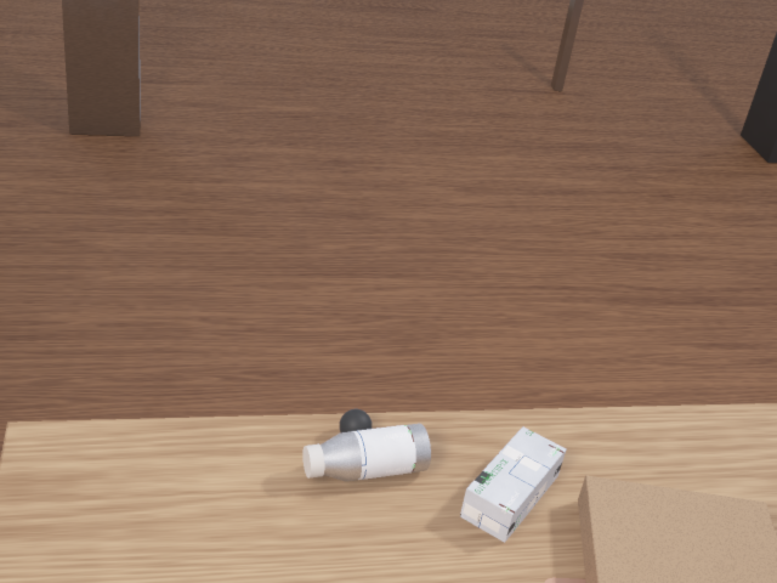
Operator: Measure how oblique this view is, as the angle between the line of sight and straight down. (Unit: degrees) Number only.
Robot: 56
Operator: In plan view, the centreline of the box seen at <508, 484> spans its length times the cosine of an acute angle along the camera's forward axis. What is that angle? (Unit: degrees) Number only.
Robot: 29
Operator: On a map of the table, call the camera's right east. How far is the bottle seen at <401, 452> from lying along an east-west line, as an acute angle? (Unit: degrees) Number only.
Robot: 18
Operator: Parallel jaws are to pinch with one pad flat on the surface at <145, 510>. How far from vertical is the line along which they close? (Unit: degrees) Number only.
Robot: 0
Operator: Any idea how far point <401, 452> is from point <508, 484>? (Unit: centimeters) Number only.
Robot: 10.3
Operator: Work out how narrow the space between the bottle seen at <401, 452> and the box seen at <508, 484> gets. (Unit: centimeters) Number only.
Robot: 4.9
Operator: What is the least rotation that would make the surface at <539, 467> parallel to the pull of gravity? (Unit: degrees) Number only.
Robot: 89
